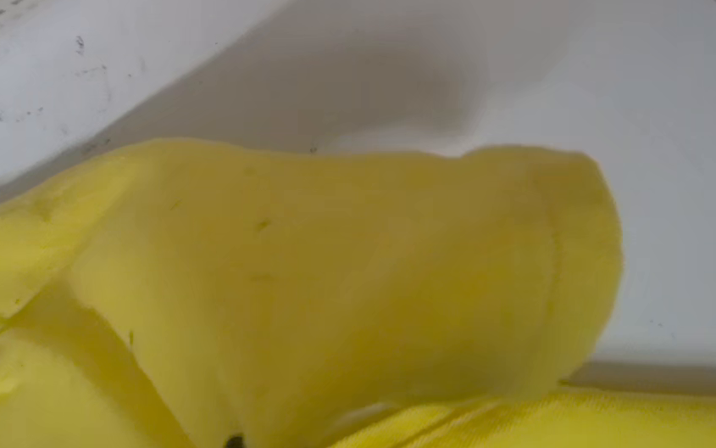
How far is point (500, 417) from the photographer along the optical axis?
0.236 meters

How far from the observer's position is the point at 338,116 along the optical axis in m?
0.257

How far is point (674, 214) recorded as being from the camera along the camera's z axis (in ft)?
0.806

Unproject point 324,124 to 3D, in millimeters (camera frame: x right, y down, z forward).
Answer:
(-16, -43, 257)

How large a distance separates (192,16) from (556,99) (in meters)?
0.168

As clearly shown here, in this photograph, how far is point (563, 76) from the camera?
251mm

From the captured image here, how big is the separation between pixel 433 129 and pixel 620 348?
10.4 centimetres

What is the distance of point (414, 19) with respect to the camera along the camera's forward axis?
25.6cm

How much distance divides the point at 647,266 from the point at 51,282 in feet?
0.776

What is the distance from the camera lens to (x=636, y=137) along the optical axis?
0.813 feet

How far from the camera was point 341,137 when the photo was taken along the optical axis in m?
0.256

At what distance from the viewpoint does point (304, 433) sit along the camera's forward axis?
96 mm

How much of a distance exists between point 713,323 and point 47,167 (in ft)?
0.954

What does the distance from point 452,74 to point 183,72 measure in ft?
0.411

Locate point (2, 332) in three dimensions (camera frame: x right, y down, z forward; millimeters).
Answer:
(-150, 43, 224)

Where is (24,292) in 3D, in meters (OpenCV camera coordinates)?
(-0.141, 0.028, 0.225)

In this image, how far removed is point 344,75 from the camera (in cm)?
25.7
